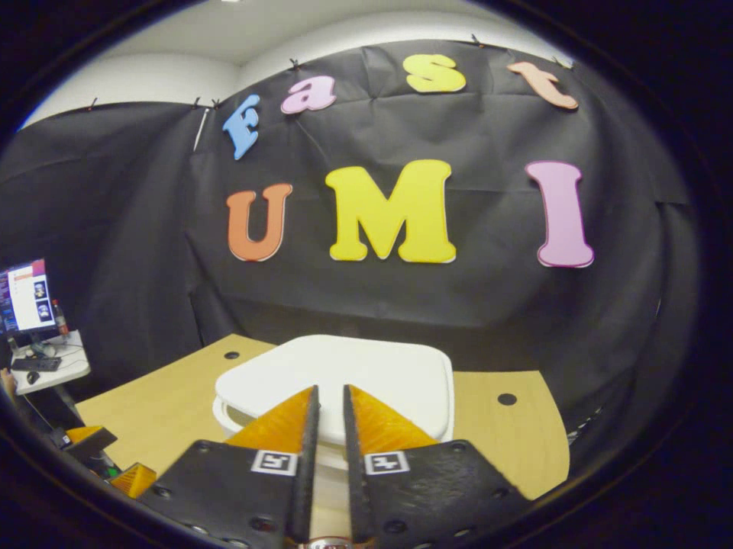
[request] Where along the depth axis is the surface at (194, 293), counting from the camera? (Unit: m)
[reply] 0.952 m
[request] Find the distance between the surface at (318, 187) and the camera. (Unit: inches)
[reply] 27.3 in
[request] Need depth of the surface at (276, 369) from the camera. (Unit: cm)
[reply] 21.1 cm
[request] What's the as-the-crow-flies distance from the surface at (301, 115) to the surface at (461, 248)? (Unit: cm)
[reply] 74.2 cm
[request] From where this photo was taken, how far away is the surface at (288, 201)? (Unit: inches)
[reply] 29.1 in
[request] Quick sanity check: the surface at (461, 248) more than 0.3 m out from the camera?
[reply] Yes
